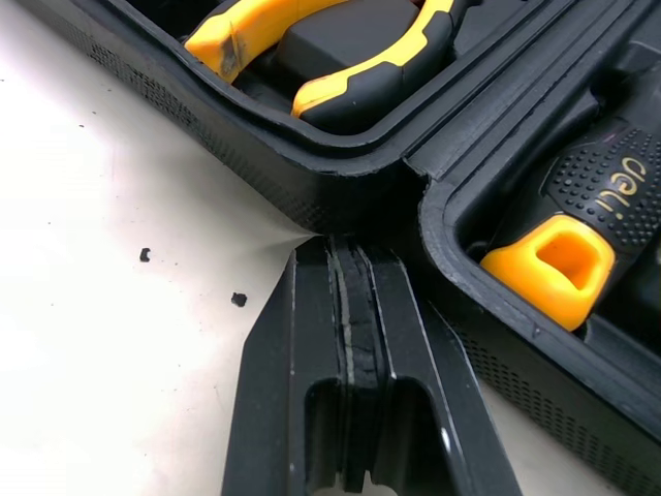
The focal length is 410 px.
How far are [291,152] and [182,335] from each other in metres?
0.047

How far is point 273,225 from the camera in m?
0.103

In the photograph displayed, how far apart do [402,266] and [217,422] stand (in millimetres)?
49

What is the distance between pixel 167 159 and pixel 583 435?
11.4cm

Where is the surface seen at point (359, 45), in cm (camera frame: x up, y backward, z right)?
(5.2, -10.5, 0.8)

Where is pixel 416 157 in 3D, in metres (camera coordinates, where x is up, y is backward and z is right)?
(0.017, -0.077, 0.016)

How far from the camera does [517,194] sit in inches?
3.40

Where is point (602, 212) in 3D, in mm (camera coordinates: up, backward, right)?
(6, -76, 52)

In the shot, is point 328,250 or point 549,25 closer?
point 328,250

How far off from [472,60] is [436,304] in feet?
0.193

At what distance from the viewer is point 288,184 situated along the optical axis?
0.282ft

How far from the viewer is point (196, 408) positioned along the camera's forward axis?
8.3 centimetres

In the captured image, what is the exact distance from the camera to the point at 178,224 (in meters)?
0.103

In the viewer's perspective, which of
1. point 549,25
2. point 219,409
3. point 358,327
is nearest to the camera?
point 358,327

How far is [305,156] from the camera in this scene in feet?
0.249

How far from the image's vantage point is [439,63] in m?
0.103

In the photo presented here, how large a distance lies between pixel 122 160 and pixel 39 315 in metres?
0.046

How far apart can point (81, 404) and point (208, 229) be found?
4.6cm

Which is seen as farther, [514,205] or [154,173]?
[154,173]

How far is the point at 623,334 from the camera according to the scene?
8.4 centimetres

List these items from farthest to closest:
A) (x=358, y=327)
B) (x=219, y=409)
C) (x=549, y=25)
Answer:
(x=549, y=25)
(x=219, y=409)
(x=358, y=327)

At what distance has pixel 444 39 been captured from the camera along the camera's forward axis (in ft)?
0.336

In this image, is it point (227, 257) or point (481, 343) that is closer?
point (481, 343)
